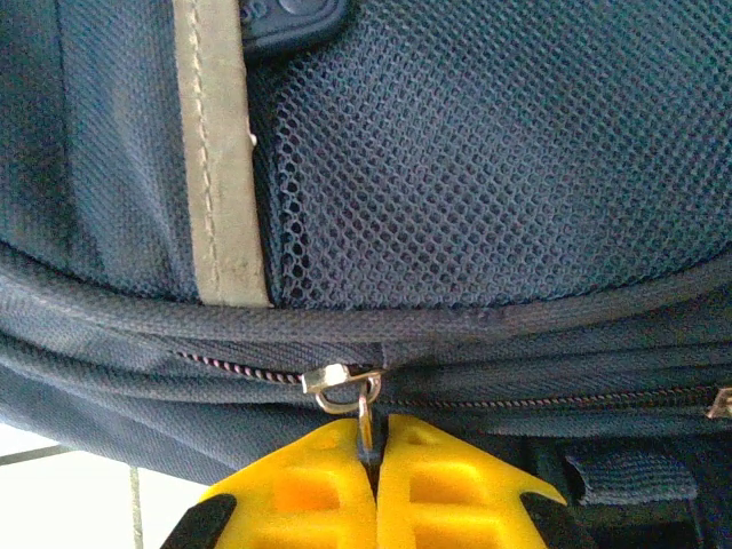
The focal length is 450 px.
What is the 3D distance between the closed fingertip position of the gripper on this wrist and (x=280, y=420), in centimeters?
2.1

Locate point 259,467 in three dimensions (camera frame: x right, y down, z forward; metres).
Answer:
(-0.017, 0.030, 0.071)

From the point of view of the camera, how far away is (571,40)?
89 millimetres

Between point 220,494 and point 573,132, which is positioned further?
point 573,132

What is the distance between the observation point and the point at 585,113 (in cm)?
8.5

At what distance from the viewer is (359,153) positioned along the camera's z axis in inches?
3.35

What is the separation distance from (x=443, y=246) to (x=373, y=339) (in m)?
0.021

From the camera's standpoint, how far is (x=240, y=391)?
91 mm

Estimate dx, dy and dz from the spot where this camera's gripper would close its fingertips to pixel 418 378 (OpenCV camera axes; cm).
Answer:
(0.9, -1.4, 0.1)

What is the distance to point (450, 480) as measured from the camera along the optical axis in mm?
71

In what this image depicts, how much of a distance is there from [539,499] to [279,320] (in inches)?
1.89

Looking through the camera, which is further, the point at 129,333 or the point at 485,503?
the point at 129,333

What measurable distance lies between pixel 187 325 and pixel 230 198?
0.023 metres

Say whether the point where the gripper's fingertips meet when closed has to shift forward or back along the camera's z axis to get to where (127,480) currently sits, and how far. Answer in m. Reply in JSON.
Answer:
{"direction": "forward", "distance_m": 0.066}

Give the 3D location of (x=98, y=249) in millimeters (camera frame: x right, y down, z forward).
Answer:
(-49, -5, 82)

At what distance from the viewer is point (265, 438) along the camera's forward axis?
9.6 centimetres

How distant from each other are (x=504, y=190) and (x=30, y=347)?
0.099m

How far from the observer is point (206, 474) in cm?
10.9

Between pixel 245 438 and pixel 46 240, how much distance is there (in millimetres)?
54

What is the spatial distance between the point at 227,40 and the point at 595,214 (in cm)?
7.4

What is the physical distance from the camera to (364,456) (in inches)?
2.92

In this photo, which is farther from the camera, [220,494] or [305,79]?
[305,79]

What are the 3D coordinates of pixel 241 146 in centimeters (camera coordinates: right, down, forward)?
(-2.2, -2.4, 8.0)

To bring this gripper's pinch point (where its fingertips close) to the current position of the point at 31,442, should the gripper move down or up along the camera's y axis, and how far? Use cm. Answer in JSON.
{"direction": "down", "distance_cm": 2.5}

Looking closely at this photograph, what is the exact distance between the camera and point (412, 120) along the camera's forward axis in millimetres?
85
